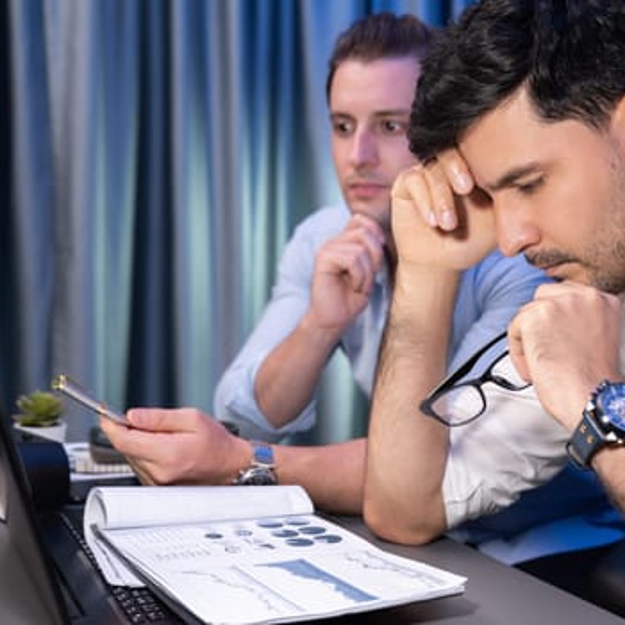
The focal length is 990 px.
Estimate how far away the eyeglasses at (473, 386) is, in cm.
128.2
